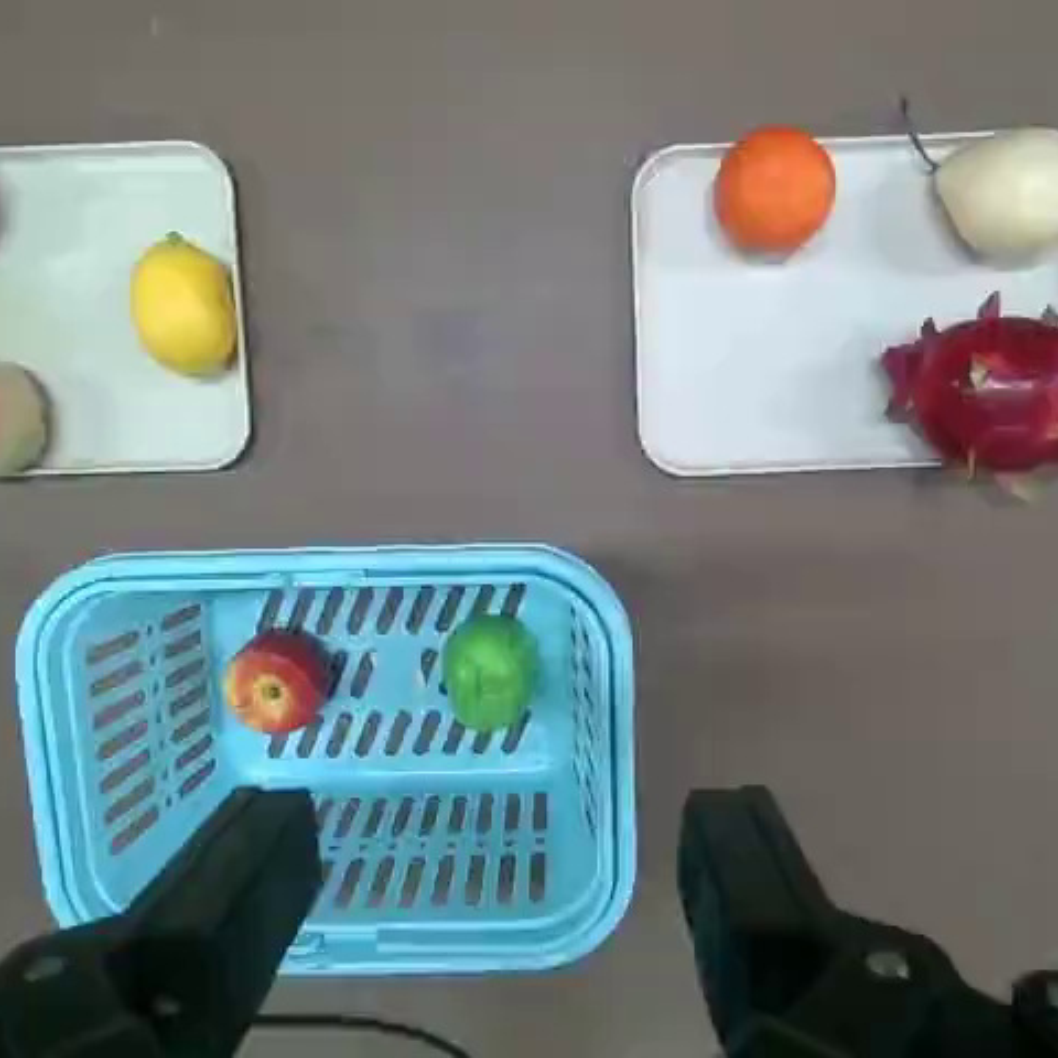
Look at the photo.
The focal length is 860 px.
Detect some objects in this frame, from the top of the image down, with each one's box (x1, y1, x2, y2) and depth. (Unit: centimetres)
1. orange fruit: [714, 126, 835, 253], 50.4 cm
2. yellow lemon: [130, 231, 236, 377], 53.0 cm
3. blue plastic basket: [15, 544, 635, 974], 54.5 cm
4. green lime: [443, 615, 538, 732], 55.2 cm
5. red apple: [223, 630, 331, 734], 56.2 cm

